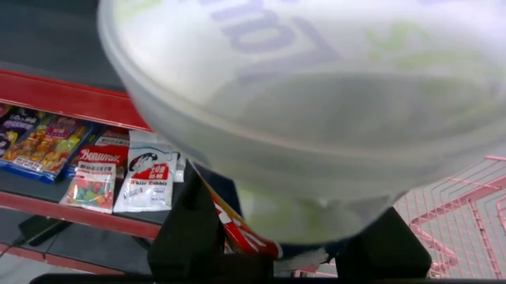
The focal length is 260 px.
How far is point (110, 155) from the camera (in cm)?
66.3
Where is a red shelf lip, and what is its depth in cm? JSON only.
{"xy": [77, 101], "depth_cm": 29.2}
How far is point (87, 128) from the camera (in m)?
0.73
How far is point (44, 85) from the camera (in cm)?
28.9
